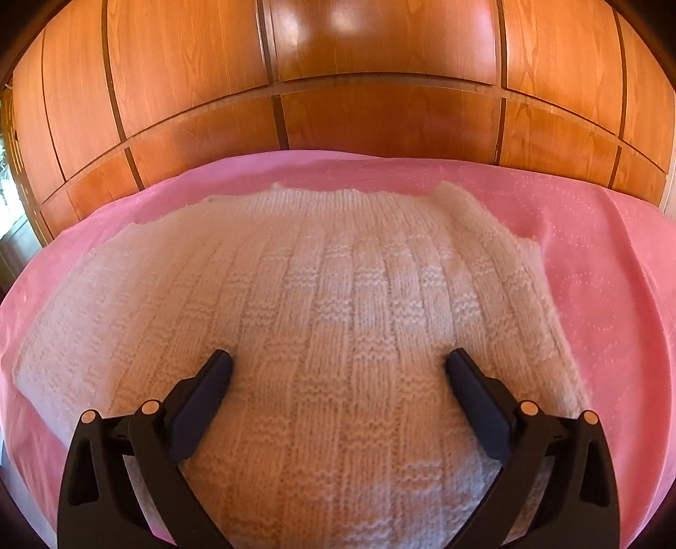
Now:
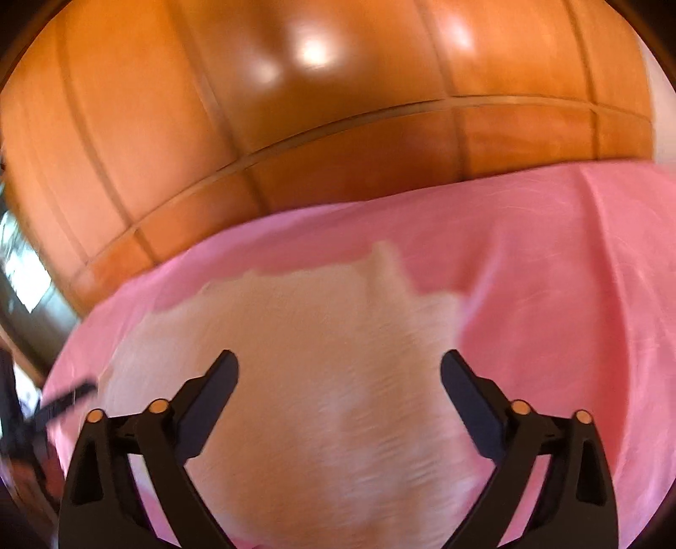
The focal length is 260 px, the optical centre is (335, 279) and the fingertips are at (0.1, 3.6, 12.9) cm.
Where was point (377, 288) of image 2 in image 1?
[468, 222]
